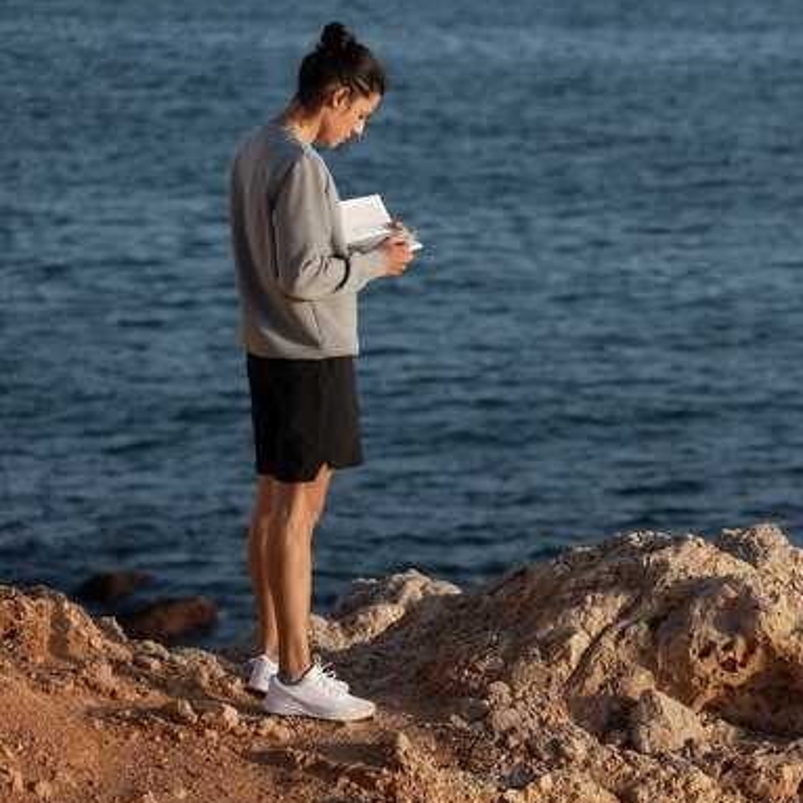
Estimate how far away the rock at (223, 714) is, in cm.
924.2
